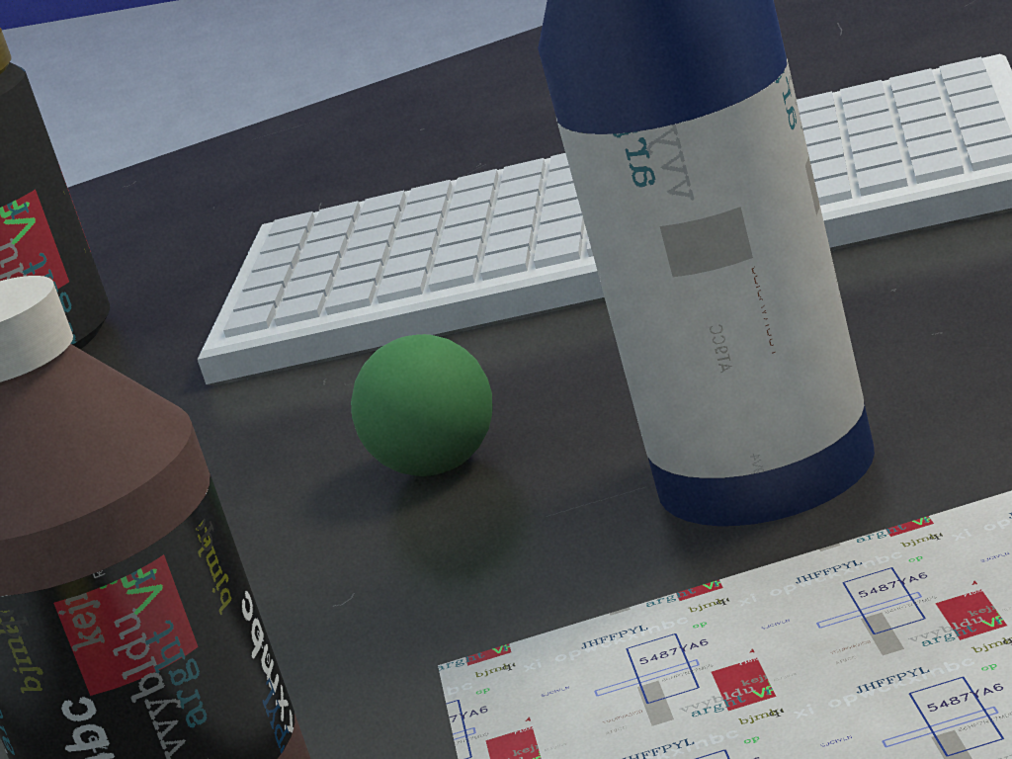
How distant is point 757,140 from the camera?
22.76 inches

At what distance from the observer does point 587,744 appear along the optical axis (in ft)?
1.77

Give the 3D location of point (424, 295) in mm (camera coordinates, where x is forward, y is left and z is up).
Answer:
(801, 28, 30)

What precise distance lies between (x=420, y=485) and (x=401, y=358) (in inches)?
1.64

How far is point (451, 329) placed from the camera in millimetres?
796

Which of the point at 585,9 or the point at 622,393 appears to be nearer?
the point at 585,9

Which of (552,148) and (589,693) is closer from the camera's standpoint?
(589,693)

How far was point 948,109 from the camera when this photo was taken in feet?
2.73

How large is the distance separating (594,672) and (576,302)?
242 mm

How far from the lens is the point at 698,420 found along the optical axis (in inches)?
23.87

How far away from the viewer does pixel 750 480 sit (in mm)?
610

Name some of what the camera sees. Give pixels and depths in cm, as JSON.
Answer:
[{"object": "ball", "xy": [421, 405], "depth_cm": 67.2}]

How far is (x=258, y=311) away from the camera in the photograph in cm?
82.1

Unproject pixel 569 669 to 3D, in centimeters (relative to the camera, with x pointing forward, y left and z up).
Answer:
(57.2, -1.6, -7.2)

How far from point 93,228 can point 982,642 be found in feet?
1.95

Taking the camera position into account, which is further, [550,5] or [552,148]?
[552,148]

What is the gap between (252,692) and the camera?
1.750 feet

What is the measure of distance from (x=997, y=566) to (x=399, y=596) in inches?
6.53
